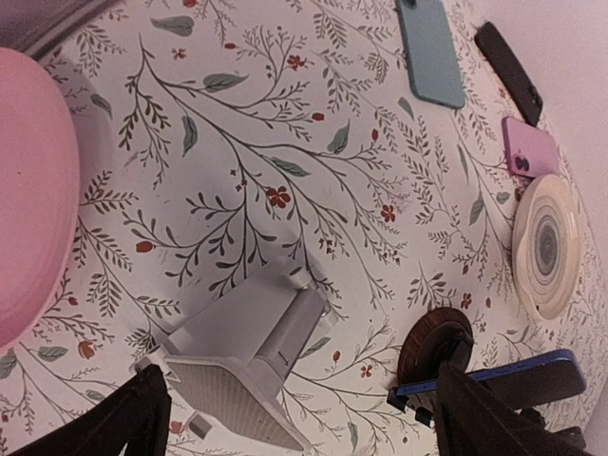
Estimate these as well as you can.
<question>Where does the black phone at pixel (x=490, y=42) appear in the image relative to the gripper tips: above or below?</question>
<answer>In the image, the black phone at pixel (x=490, y=42) is above the gripper tips.</answer>
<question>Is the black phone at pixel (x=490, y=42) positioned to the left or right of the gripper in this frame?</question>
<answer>Easy: right.</answer>
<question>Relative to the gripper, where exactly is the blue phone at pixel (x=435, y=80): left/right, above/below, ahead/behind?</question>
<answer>Looks like 13 centimeters right, 9 centimeters up and 24 centimeters forward.</answer>
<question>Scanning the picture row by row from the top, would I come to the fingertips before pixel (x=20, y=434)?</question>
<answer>Yes.</answer>
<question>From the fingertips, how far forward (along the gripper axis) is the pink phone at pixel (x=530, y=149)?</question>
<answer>28 centimeters along the approach axis.</answer>
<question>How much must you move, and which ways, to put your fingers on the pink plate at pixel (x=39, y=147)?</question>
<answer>The fingertips need to go 16 centimeters left, 6 centimeters up and 9 centimeters forward.</answer>
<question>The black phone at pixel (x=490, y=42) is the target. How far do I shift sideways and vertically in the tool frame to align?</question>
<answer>The sideways and vertical offset from the gripper's axis to the black phone at pixel (x=490, y=42) is 24 centimeters right and 16 centimeters up.</answer>
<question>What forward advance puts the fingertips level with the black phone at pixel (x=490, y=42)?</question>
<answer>Around 33 centimeters forward.</answer>
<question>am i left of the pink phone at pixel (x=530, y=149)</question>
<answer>Yes</answer>
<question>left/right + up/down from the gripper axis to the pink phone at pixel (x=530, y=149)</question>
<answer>In the gripper's frame, pointing the fingers straight at the pink phone at pixel (x=530, y=149) calls for a shift of 29 centimeters right and 3 centimeters up.</answer>
